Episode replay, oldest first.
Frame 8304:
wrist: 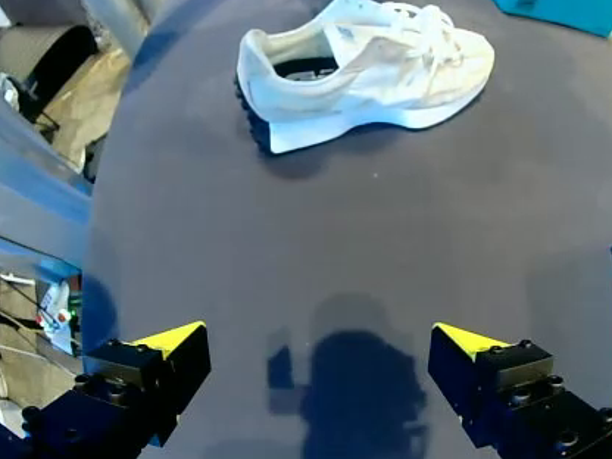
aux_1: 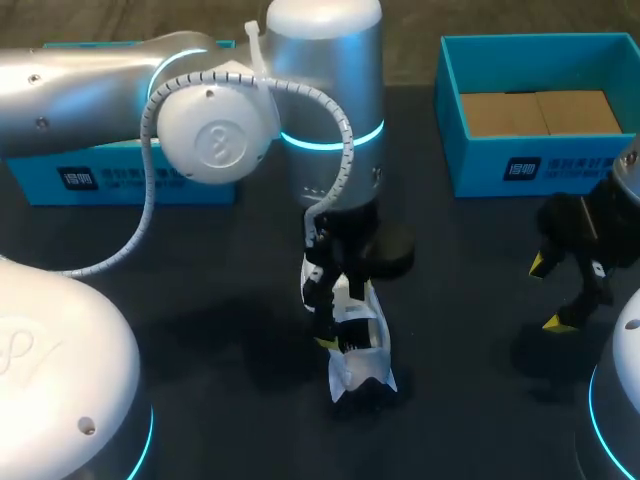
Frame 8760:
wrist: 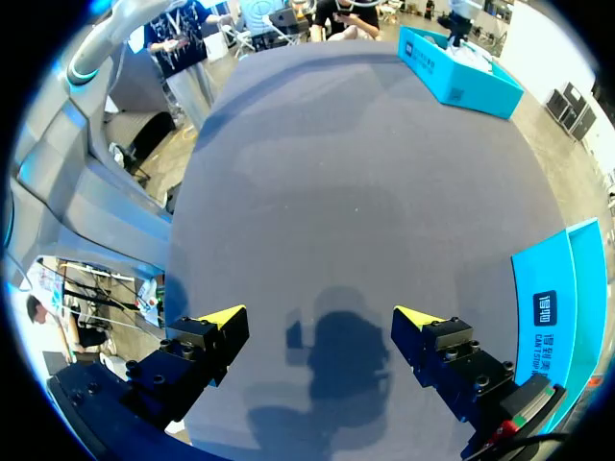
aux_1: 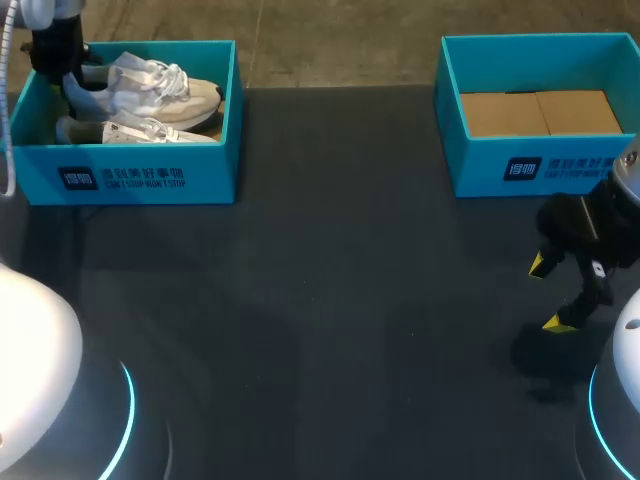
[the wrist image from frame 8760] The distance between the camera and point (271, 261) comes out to 29 centimetres.
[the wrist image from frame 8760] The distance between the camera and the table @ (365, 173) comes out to 32 centimetres.
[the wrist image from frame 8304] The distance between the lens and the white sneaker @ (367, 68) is 23 centimetres.
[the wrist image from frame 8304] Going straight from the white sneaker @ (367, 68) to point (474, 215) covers 17 centimetres.
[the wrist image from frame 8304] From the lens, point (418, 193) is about 29 centimetres away.
